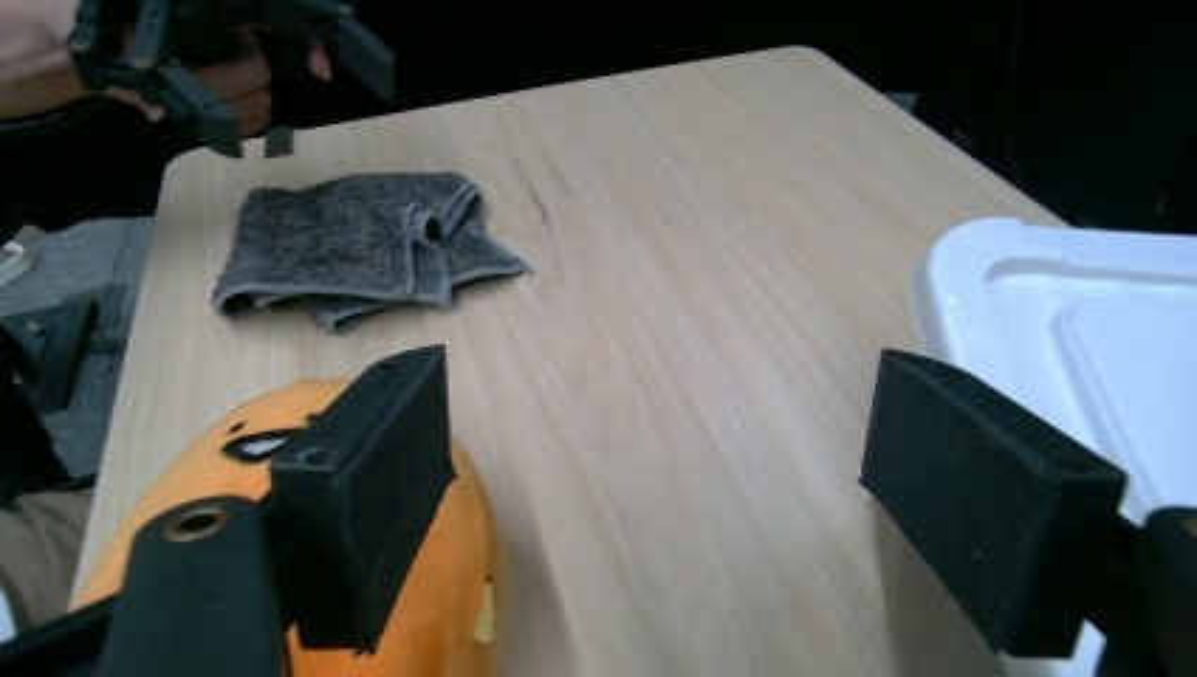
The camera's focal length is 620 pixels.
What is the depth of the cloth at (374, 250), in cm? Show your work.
Physical size: about 15.5 cm
Edges: (220, 273), (482, 234)
Size in the image = sqrt((482 - 220)^2 + (273 - 234)^2) = 265 px
Distance from the camera = focal length * physical size / size in the image = 620 * 15.5 / 265 = 36.3 cm
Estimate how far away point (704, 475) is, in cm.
29.4
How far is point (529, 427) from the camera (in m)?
0.314
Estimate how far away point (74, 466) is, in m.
1.068
